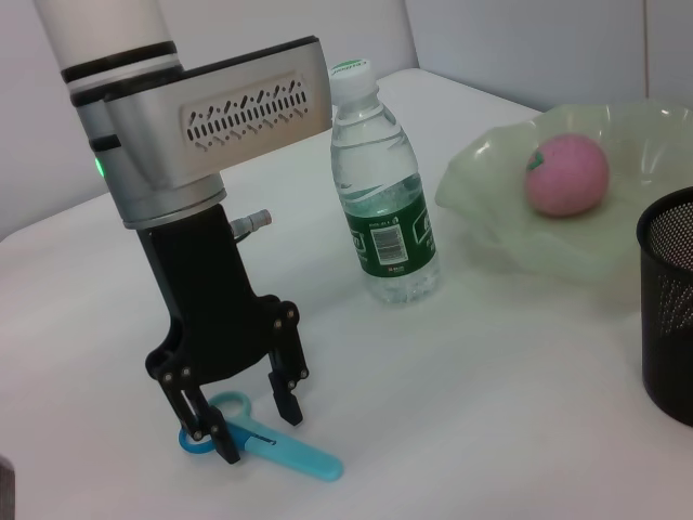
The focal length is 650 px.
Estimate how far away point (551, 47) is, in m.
0.663
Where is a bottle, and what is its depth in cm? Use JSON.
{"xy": [379, 207], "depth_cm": 44.9}
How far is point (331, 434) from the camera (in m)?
0.411
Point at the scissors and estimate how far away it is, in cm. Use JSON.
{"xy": [284, 451], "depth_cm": 40.2}
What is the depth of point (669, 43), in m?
0.529
